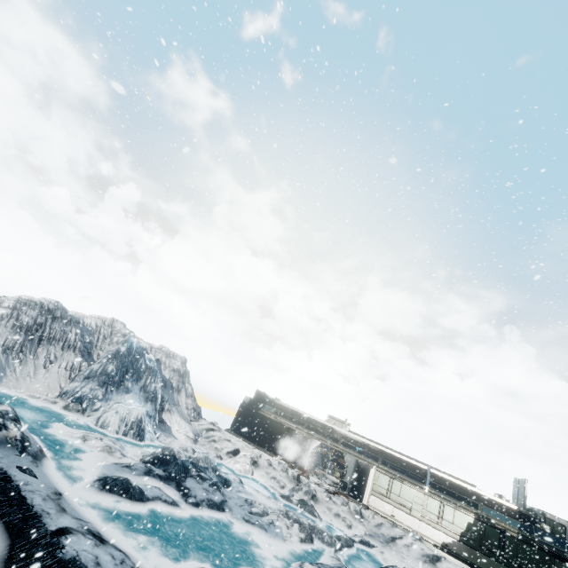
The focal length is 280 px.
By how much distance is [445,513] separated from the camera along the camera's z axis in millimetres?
20625

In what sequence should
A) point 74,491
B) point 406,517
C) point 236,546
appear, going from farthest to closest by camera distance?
point 406,517, point 236,546, point 74,491

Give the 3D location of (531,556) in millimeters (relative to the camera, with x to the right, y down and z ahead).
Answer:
(15856, 17507, 18219)

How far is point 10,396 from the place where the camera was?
15039mm

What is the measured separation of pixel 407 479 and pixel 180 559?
20627 millimetres

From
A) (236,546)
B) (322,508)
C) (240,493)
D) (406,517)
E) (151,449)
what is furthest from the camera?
(406,517)

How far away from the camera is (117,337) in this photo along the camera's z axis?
25.6m

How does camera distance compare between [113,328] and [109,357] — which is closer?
[109,357]

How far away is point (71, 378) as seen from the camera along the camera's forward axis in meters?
19.7

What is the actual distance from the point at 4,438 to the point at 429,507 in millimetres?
25884

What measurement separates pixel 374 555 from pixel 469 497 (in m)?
11.1

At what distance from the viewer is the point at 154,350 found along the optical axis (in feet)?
93.5

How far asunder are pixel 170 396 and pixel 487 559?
26082mm

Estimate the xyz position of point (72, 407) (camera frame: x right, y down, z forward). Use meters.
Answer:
(-12.38, 7.24, 16.61)

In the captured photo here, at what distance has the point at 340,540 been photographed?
15594mm

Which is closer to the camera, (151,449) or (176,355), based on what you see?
(151,449)

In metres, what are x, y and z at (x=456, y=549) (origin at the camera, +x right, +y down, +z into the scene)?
(11.86, 18.27, 19.52)

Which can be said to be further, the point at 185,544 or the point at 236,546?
the point at 236,546

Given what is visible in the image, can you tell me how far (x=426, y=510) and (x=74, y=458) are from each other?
2341 cm

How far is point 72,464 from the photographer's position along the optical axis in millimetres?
11062

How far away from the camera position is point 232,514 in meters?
12.8

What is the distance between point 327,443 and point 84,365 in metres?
21.2

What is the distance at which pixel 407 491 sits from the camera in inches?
866
